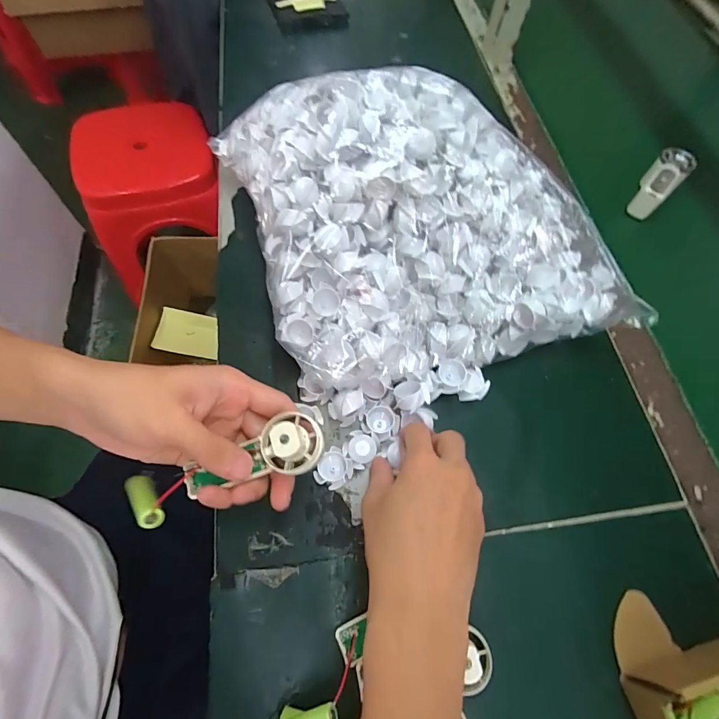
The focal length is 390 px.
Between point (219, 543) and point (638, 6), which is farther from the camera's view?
point (638, 6)

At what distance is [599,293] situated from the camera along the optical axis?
35.0 centimetres

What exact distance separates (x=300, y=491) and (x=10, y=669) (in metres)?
0.223

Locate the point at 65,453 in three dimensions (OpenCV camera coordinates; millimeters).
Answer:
(-503, 161, 675)

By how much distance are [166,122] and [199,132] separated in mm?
74

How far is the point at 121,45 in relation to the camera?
3.240 ft

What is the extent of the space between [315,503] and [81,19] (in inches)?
49.08

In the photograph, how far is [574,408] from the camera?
38.2cm

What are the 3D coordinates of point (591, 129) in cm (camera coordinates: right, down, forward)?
(40.4, -40.0, 68.6)

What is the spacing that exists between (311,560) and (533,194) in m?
0.366

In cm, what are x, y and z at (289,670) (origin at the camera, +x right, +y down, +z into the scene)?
(-5.0, 22.3, 28.3)

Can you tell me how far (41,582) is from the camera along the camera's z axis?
30.9 cm

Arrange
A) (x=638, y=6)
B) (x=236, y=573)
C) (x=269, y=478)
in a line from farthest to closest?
(x=638, y=6) > (x=236, y=573) > (x=269, y=478)

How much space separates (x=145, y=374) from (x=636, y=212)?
21.95 inches

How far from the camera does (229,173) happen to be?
0.478 m

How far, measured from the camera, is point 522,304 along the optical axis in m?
0.343

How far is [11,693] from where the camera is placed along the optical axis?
10.39 inches

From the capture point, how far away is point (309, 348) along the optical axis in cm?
34.2

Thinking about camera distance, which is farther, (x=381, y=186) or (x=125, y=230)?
(x=125, y=230)

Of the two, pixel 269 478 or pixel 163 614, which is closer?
pixel 269 478

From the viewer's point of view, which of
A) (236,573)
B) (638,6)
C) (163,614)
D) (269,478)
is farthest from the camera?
(638,6)

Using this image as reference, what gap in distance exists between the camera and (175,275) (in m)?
0.951

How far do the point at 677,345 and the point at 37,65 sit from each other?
2.177 meters
